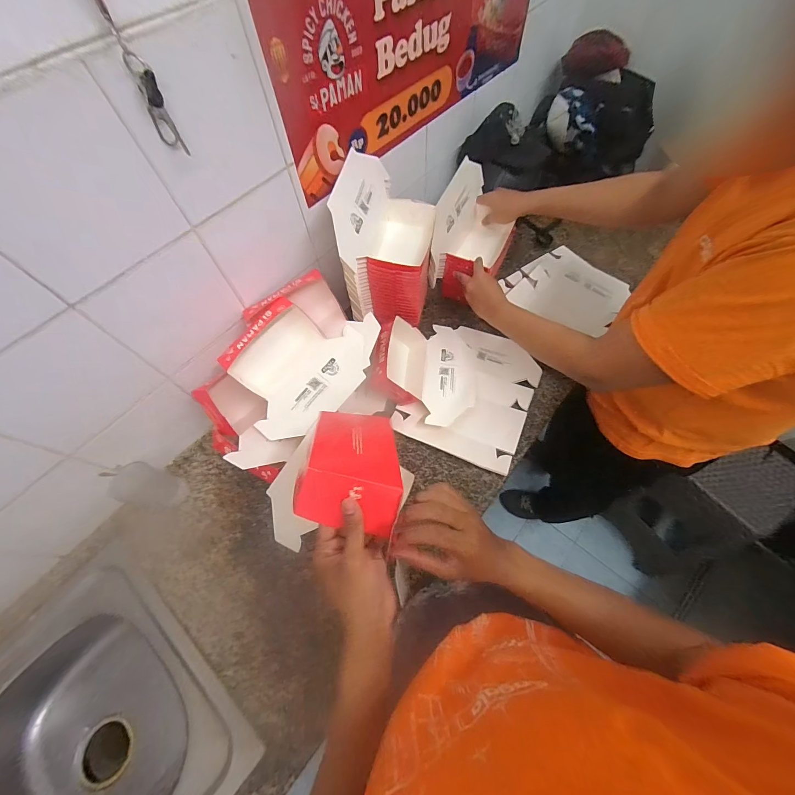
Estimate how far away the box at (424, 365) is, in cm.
79.7
